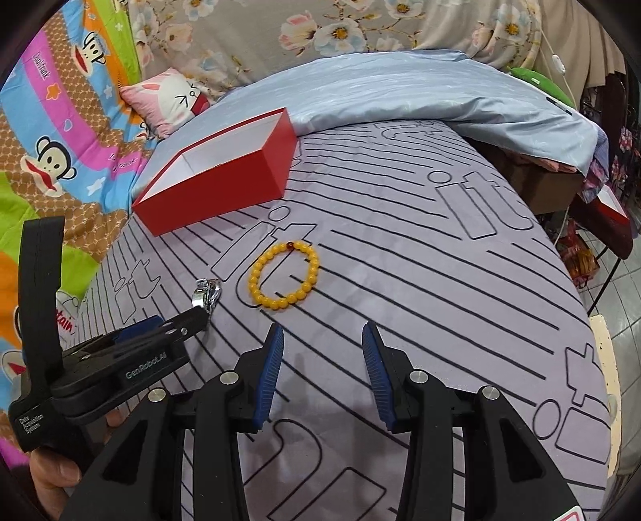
Looking at this photo, what's the depth of the light blue quilt seen at (420,88), in cm? -> 38cm
Looking at this photo, what's the depth of pixel (457,180), in cm? -> 22cm
Looking at this photo, what's the depth of pixel (248,251), in cm? -> 23cm
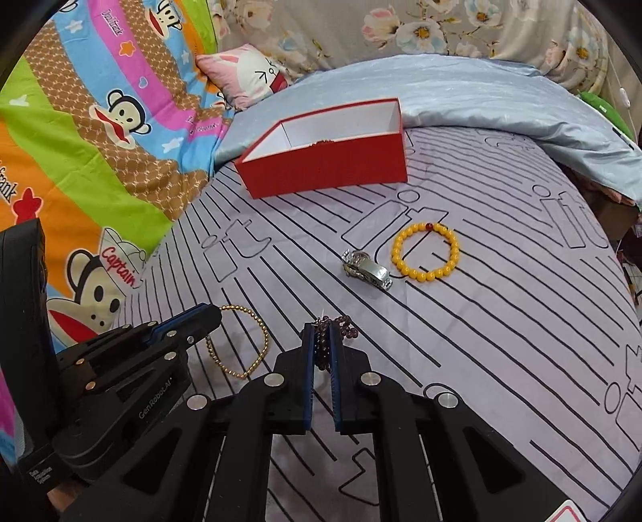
Looking at this photo, what's the depth of the silver watch seen at (367,271), in cm? -> 20cm
Looking at this photo, what's the depth of pixel (180,80), in cm? -> 56cm
Looking at this photo, what's the depth of pixel (502,254), in cm? -> 18cm
